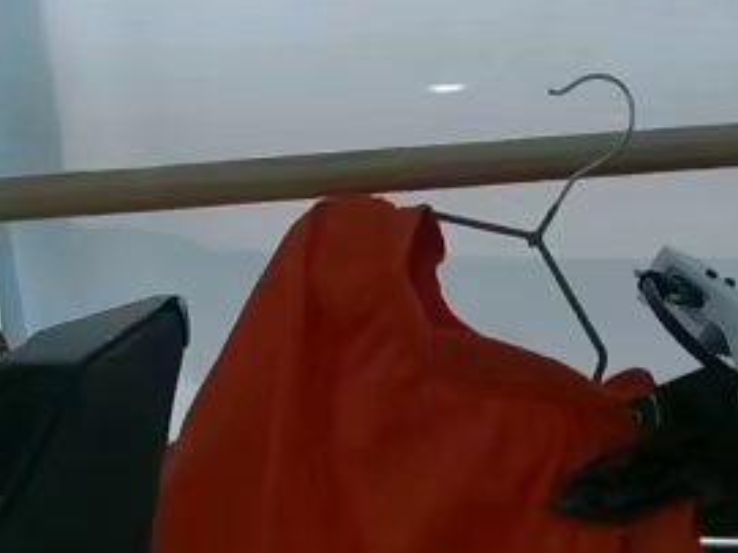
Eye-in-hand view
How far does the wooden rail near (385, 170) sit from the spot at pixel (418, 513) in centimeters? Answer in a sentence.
As the crow flies, the spot at pixel (418, 513) to the wooden rail near (385, 170) is 24.7 centimetres.
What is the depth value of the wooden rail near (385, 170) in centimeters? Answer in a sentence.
The distance from the camera to the wooden rail near (385, 170) is 66.4 centimetres.
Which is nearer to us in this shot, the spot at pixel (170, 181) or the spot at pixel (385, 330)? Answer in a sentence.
Weighing the spot at pixel (170, 181) against the spot at pixel (385, 330) for camera distance, the nearer is the spot at pixel (385, 330).
